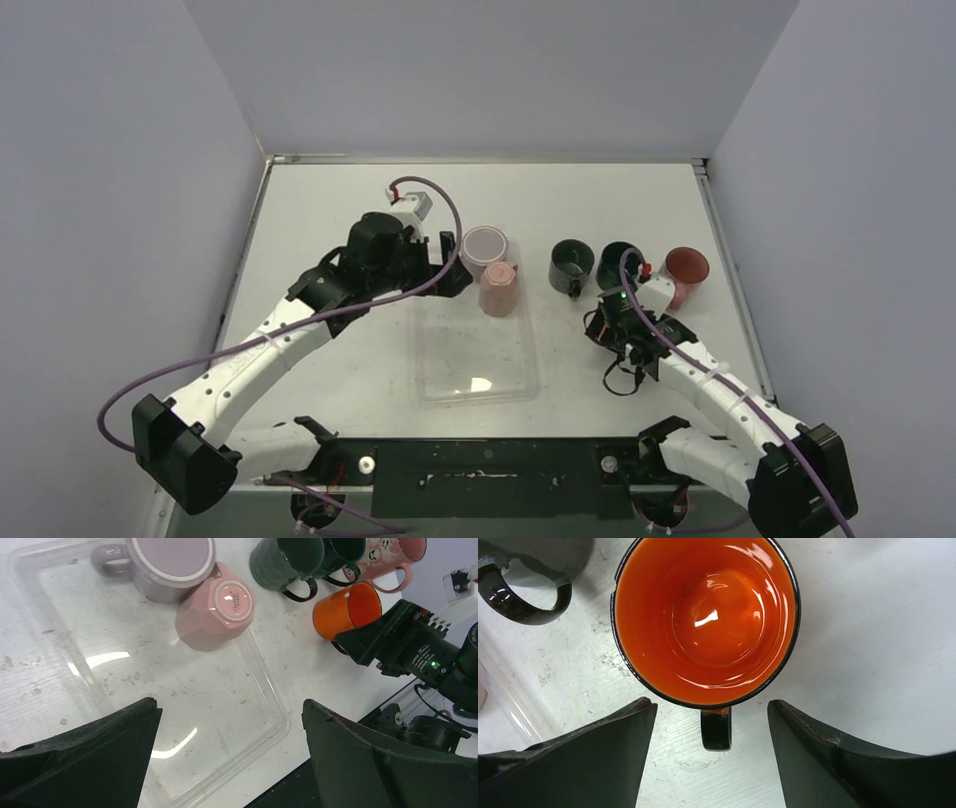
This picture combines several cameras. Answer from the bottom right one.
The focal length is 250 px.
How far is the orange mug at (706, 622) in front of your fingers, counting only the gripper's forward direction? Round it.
0.07 metres along the approach axis.
